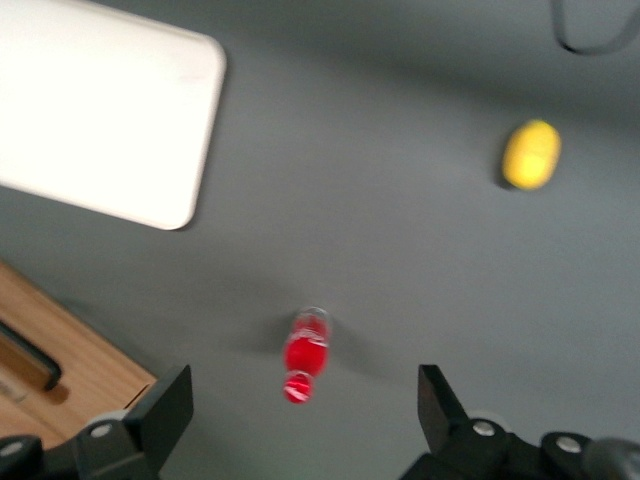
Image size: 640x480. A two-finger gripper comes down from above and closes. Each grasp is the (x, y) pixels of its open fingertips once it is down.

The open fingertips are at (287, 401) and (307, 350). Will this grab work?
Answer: Yes

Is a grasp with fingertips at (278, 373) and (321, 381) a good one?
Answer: Yes

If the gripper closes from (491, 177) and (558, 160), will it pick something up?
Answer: Yes

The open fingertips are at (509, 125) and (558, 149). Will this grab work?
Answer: Yes

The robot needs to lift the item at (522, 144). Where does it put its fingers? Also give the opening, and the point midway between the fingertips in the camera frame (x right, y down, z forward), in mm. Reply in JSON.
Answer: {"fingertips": [[504, 134], [548, 175]], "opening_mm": 83, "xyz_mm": [269, -113, 509]}

